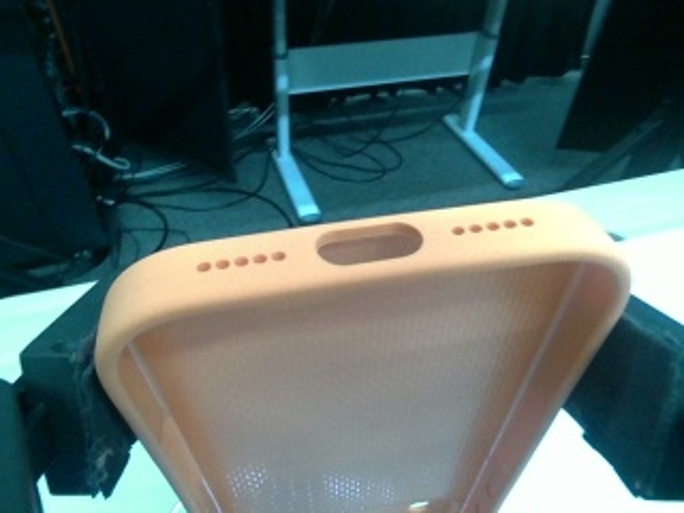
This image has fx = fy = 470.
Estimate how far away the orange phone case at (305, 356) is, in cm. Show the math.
Physical span ≈ 7.5 cm
Opposite edges: (95, 356), (593, 356)
Span in the image = 593 − 95 = 498 px
Depth = focal length × physical span ÷ span in the image = 470 × 7.5 ÷ 498 = 7.1 cm
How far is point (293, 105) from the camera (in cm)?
200.0
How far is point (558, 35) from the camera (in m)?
2.164
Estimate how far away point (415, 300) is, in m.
0.070
